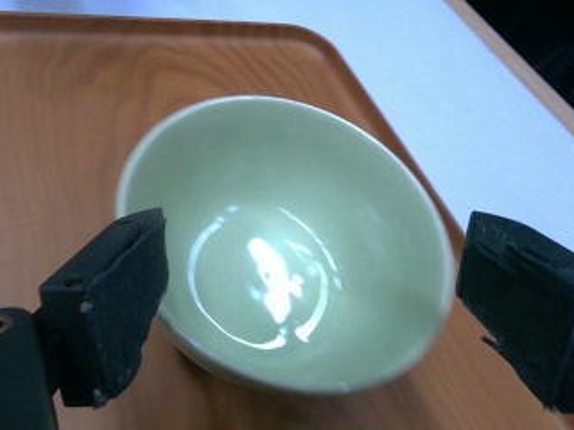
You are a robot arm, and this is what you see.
Estimate how far from the lens the bowl at (280, 242) is.
=> 7.4 inches
From this vantage point, how far off is point (530, 264)?
=> 2.9 inches
i need the depth for point (246, 72)
=> 11.1 inches
Need depth of point (156, 285) from the camera.
=> 3.4 inches
Which one is closer up, point (208, 88) or point (485, 135)?
=> Point (208, 88)
How do point (266, 22) and point (323, 273) compare, which is closer to the camera?
=> Point (323, 273)
Not the pixel distance, the real one: how far is point (485, 135) from the bowl at (280, 242)?
=> 9.6 inches
